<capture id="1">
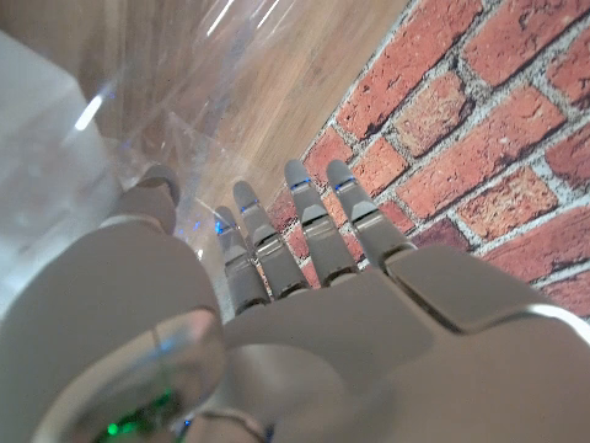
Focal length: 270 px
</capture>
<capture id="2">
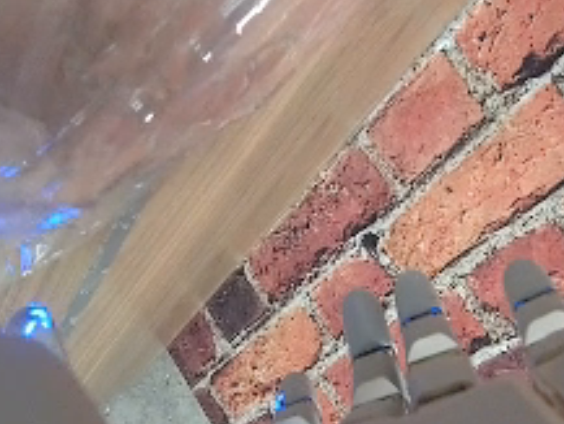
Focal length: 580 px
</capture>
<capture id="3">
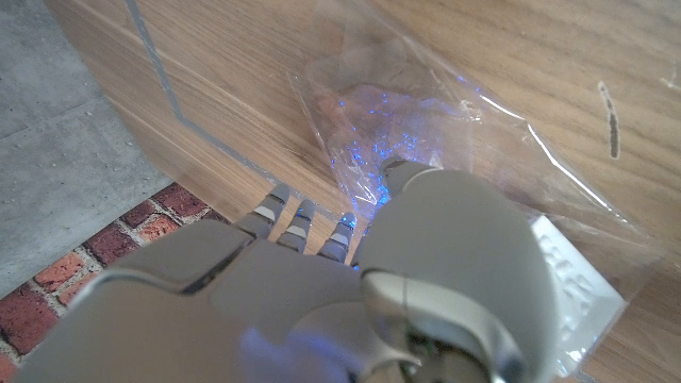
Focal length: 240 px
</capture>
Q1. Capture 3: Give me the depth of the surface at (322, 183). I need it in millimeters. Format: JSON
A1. {"value_mm": 249}

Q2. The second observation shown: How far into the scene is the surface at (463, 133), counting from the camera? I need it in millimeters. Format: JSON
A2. {"value_mm": 450}

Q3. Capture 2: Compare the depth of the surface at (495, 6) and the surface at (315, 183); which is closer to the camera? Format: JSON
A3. {"value": "surface at (495, 6)"}

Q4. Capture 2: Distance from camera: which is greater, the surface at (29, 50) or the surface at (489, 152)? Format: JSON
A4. {"value": "surface at (489, 152)"}

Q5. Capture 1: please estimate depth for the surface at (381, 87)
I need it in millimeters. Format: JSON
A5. {"value_mm": 386}

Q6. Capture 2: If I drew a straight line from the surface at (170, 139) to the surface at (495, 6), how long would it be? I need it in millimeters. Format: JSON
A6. {"value_mm": 273}

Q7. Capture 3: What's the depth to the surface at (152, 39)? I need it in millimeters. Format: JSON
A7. {"value_mm": 241}

